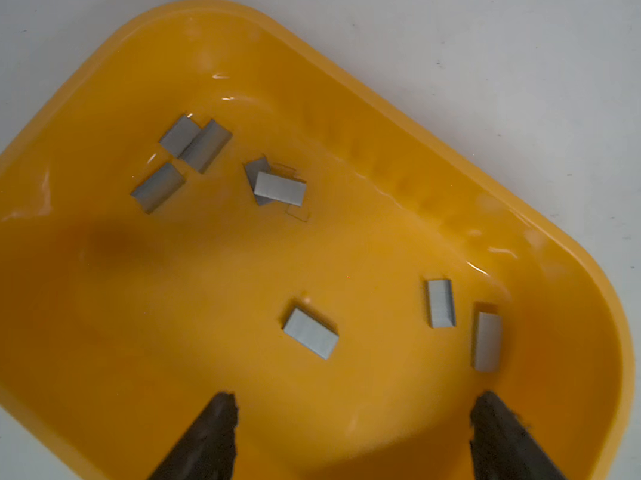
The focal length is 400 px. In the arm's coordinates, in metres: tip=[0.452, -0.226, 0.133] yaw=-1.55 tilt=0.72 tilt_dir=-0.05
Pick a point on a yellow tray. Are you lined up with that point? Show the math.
Yellow tray: at (153, 316)
Going straight down, the gripper lands at: (333, 351)
Gap right in the image ≈ -0.091 m
Gap up in the image ≈ 0.015 m
Image right, in the arm's axes = (cos(yaw), sin(yaw)) = (cos(-1.55), sin(-1.55)) = (0.021, -1.000)
Image up, in the arm's axes = (-sin(yaw), cos(yaw)) = (1.000, 0.021)
Move = gap right × image right + gap up × image up = -0.091 × (0.021, -1.000) + 0.015 × (1.000, 0.021) = (0.013, 0.091) m
Target = tip + move = (0.452, -0.226) + (0.013, 0.091) = (0.465, -0.135) m
Length of the move = √(0.013² + 0.091²) = 0.092 m
Lined up (within 0.02 m)? 0.092 ≥ 0.02, so no
